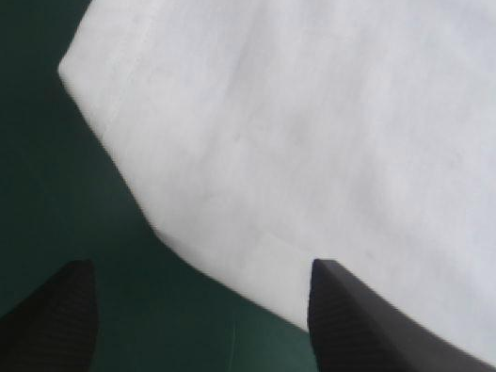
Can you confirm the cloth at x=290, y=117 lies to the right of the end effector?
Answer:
Yep
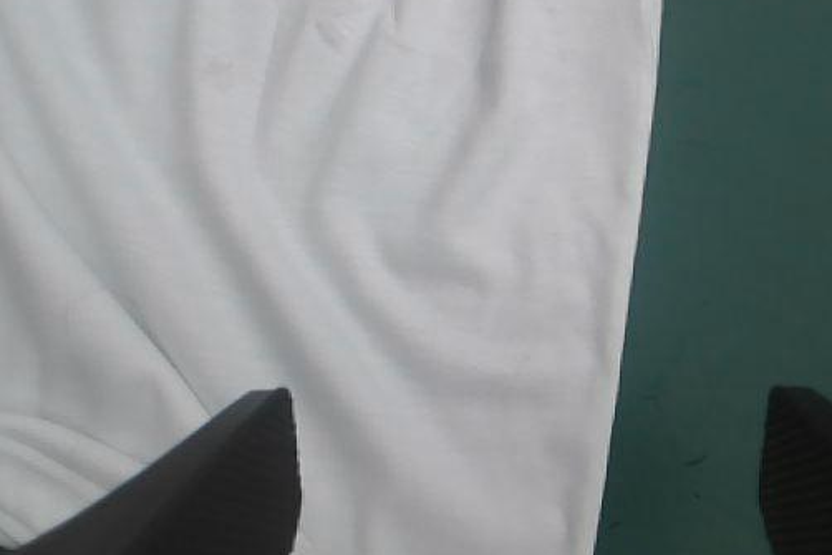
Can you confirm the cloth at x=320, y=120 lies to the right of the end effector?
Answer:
Nope
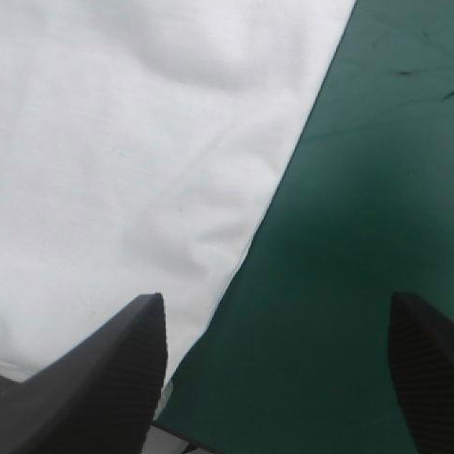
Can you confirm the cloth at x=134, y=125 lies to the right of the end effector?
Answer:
Nope
